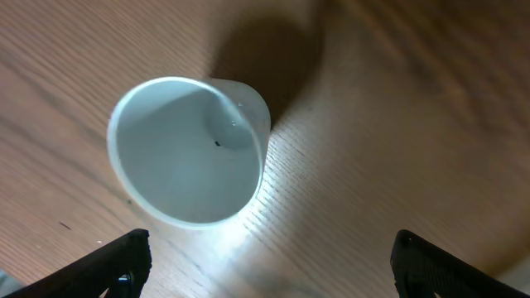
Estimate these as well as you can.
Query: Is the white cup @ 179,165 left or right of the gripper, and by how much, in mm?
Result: left: 50 millimetres
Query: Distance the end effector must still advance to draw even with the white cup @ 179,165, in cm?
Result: 6.4 centimetres
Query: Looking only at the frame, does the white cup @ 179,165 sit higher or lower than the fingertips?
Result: higher
